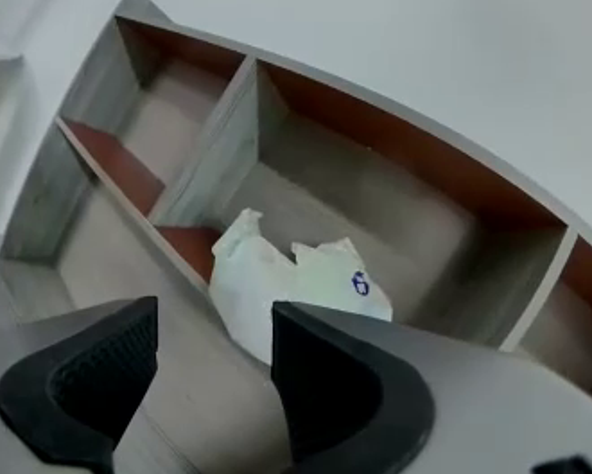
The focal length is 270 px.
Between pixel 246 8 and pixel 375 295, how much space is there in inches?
18.79

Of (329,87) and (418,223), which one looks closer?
(329,87)

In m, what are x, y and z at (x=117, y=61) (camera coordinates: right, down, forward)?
(-0.300, -0.298, 0.332)

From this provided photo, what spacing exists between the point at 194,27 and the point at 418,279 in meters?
0.541

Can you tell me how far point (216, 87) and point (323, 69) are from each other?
174 millimetres

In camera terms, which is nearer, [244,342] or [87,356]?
[87,356]

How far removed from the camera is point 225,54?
257 millimetres

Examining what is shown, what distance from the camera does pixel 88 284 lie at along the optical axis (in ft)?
1.471

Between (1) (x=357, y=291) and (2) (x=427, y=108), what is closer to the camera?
(1) (x=357, y=291)

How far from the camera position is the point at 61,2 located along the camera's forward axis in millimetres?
509

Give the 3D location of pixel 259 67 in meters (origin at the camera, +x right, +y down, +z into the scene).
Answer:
(-0.029, -0.166, 0.234)

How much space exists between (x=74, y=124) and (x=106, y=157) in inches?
4.49

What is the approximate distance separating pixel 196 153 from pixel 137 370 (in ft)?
0.675

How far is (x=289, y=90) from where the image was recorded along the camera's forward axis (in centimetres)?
27.4

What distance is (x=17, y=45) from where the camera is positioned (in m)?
0.589

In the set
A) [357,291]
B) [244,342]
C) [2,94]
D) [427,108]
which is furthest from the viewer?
[2,94]

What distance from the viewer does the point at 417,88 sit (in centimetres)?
31.7

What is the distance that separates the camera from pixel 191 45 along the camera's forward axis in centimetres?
28.1

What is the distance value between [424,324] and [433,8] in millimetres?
410

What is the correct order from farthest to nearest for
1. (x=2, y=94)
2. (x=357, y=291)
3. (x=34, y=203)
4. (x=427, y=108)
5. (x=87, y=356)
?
(x=2, y=94), (x=34, y=203), (x=427, y=108), (x=357, y=291), (x=87, y=356)

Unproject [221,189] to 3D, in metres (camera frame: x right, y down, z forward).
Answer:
(-0.091, -0.058, 0.328)

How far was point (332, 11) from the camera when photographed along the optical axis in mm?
332

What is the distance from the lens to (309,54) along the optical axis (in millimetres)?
343
